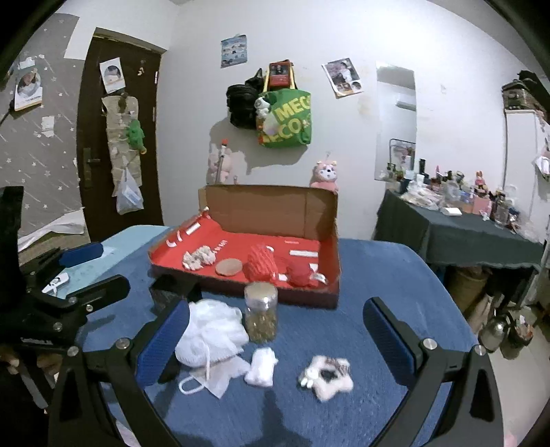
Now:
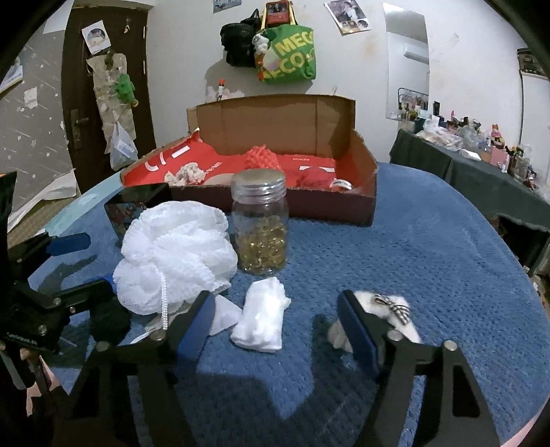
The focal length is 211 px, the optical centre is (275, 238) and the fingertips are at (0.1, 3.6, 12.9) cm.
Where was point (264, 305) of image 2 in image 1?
[263, 363]
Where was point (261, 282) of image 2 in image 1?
[261, 350]
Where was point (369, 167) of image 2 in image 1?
[335, 272]
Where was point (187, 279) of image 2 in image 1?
[221, 348]
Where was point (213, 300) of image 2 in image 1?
[234, 359]
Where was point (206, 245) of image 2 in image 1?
[232, 332]
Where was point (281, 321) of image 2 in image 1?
[272, 371]
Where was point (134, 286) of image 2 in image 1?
[187, 351]
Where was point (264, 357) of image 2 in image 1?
[263, 390]
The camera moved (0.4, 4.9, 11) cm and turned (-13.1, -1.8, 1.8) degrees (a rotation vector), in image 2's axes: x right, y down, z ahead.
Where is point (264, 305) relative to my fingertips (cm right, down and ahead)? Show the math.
In image 1: (263, 363)
Lens distortion: too large to triangulate
Depth ≈ 12.7 cm
Right of the camera = (x - centre x) × depth / focal length = (264 - 275) × 12.7 / 211 = -0.7 cm
Down from the camera = (y - centre y) × depth / focal length = (305 - 238) × 12.7 / 211 = 4.0 cm
Offset = (right, down, depth) - fingertips = (-0.7, 4.0, 12.7) - (0.1, 3.6, 12.9) = (-0.8, 0.4, -0.2) cm
Between the fingers? yes
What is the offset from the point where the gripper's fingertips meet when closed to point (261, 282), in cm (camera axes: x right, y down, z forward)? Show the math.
In image 1: (261, 350)
Lens distortion: too large to triangulate
Depth ≈ 14.0 cm
Right of the camera = (x - centre x) × depth / focal length = (261 - 275) × 14.0 / 211 = -0.9 cm
Down from the camera = (y - centre y) × depth / focal length = (282 - 238) × 14.0 / 211 = 2.9 cm
Offset = (right, down, depth) - fingertips = (-0.9, 2.9, 14.0) - (0.1, 3.6, 12.9) = (-1.0, -0.7, 1.1) cm
Between the fingers? maybe
